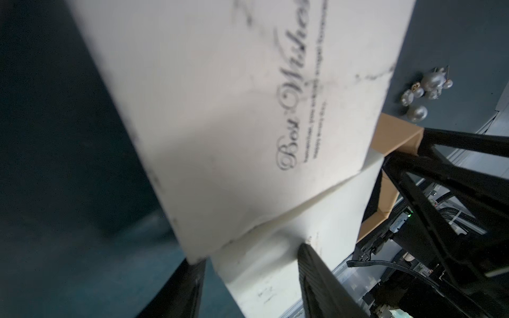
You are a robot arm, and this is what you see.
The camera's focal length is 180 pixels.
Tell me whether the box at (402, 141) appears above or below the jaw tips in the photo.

Above.

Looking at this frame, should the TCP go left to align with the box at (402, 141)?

No.

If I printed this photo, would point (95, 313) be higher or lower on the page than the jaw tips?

Lower.

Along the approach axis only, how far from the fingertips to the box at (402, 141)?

6.2 cm.

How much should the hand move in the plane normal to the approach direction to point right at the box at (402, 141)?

11.3 cm to the right, 3.6 cm up.

